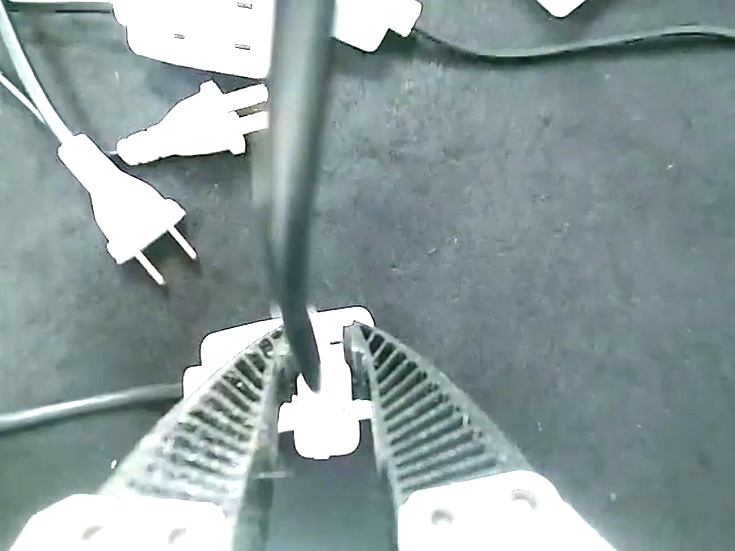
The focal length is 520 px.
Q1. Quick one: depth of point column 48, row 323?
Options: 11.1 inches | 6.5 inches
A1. 6.5 inches

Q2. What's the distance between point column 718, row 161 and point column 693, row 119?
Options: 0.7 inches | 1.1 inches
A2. 0.7 inches

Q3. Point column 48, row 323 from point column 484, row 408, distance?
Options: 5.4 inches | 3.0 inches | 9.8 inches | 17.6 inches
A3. 5.4 inches

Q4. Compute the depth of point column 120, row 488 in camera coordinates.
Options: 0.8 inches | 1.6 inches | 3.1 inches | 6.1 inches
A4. 3.1 inches

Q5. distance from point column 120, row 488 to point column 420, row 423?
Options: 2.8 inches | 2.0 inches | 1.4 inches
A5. 2.0 inches

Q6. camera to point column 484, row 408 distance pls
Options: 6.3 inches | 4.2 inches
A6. 6.3 inches

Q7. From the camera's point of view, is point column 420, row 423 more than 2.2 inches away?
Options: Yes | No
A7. Yes

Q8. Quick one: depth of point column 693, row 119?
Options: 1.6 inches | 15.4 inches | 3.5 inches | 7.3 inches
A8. 7.3 inches

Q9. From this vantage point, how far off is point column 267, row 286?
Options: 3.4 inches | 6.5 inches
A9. 6.5 inches

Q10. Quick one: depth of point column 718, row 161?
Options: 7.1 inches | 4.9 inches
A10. 7.1 inches

